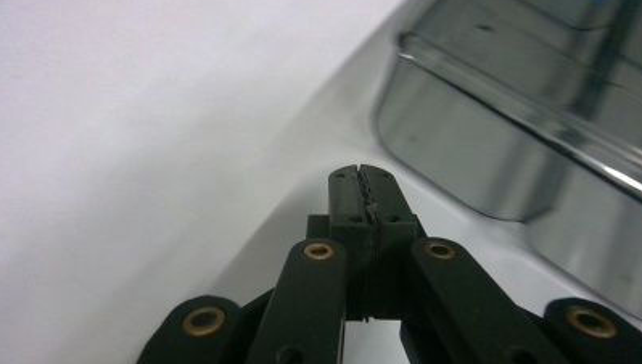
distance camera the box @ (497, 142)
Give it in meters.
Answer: 0.149
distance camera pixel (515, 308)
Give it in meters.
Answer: 0.055
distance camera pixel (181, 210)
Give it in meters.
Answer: 0.114
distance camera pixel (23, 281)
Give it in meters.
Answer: 0.101
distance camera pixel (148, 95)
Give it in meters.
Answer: 0.130
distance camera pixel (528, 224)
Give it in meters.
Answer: 0.126
